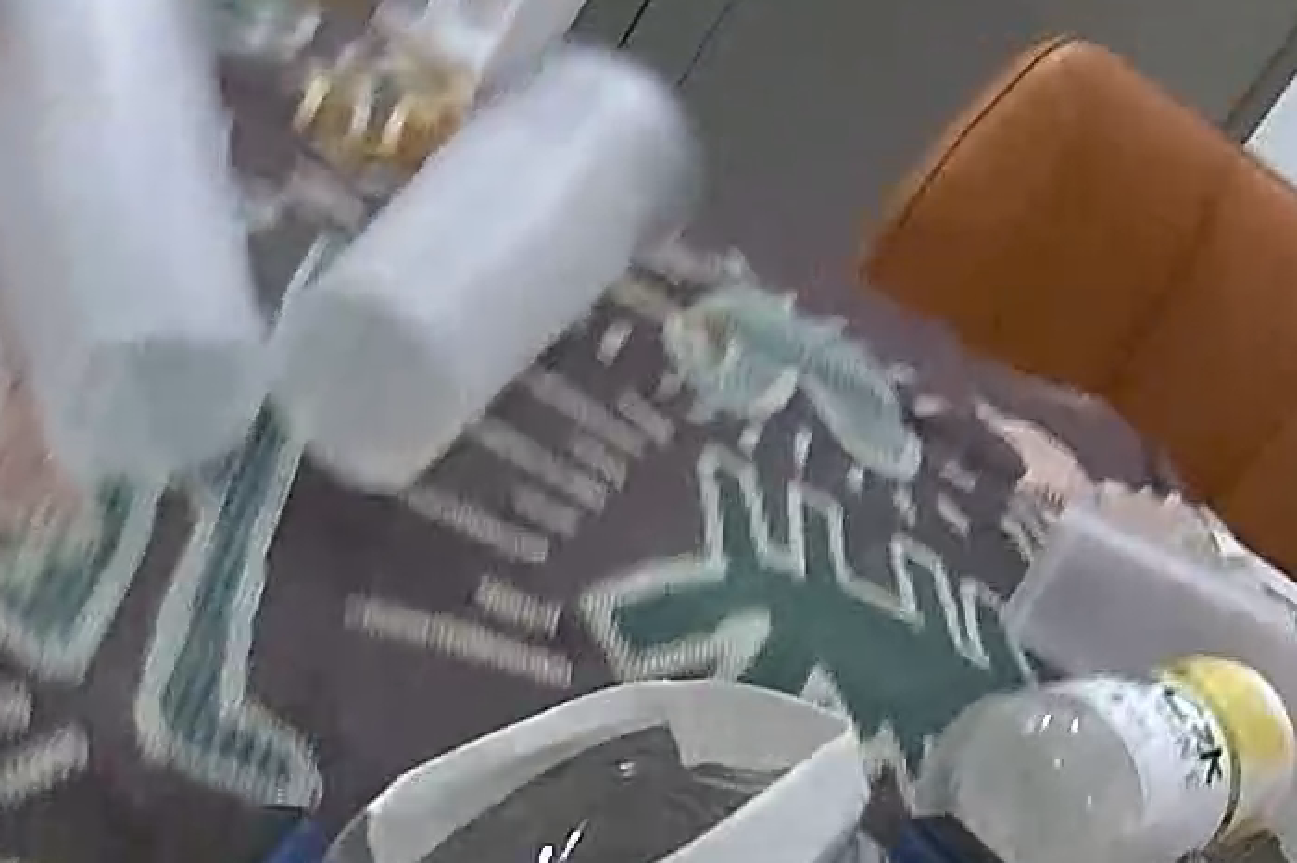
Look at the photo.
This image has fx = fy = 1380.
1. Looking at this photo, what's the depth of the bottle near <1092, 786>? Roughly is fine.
339 mm
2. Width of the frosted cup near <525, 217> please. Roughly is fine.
59 mm
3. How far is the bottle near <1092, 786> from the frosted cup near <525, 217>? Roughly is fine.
219 mm
